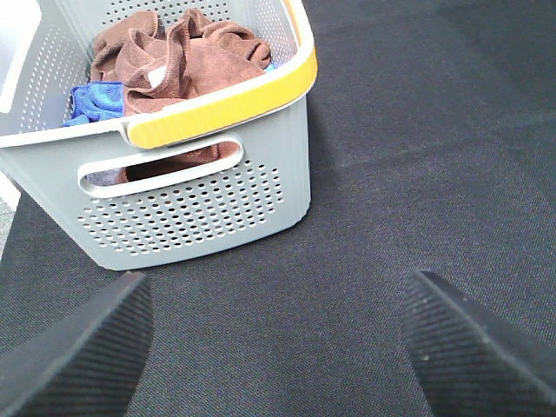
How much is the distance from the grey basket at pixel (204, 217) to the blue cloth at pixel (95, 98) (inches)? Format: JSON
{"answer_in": 8.5}

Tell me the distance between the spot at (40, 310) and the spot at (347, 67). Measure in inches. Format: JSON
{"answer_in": 18.6}

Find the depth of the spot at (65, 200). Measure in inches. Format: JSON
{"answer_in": 13.1}

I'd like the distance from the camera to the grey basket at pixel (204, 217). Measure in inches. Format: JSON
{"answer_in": 14.9}

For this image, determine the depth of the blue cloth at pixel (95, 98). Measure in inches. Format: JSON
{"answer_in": 19.0}

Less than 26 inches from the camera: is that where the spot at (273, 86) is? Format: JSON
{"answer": true}

